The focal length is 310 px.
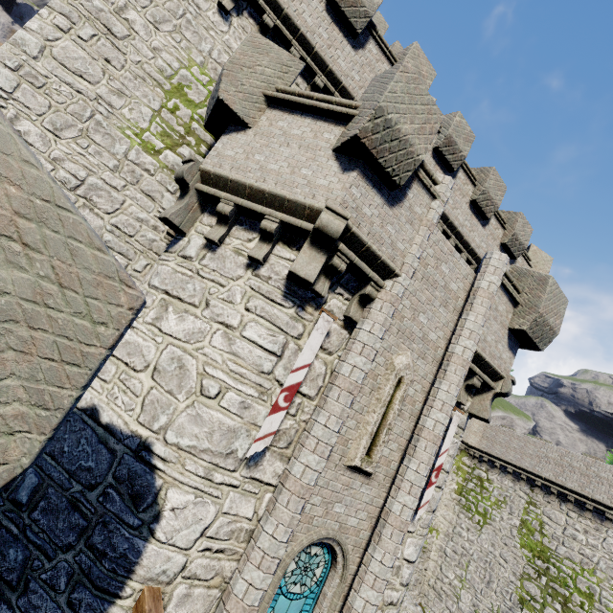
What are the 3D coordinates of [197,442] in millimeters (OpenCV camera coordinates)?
(-1789, 2230, 5043)

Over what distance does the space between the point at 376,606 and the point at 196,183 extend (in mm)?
9503

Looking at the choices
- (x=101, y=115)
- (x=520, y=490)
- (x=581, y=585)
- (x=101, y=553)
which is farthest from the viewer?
(x=520, y=490)

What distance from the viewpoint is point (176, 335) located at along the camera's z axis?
18.6 feet

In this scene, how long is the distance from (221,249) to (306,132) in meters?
2.97

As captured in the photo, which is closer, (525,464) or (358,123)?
(358,123)

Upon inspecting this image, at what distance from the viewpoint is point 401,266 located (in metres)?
6.43

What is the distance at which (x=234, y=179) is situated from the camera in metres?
6.13

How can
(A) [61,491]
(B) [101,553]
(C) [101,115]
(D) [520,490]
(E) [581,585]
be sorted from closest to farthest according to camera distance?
(B) [101,553], (A) [61,491], (C) [101,115], (E) [581,585], (D) [520,490]

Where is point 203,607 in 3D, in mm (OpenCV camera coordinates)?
(-1703, 4983, 5070)

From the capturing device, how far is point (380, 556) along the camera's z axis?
647 cm

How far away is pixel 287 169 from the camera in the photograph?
19.8 feet

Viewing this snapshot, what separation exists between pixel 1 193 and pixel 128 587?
18.5 ft

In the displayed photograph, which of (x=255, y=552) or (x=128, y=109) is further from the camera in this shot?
(x=128, y=109)

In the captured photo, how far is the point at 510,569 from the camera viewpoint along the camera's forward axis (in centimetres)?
2219

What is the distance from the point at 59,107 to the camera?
21.4 ft

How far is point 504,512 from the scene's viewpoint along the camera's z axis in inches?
951

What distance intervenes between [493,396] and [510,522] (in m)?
23.0

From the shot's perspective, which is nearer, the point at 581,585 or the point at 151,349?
the point at 151,349

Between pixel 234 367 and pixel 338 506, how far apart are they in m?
3.79

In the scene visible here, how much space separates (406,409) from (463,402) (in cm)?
201

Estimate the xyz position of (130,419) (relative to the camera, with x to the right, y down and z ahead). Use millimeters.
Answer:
(-3017, 1932, 5262)

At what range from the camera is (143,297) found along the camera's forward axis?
2.07m
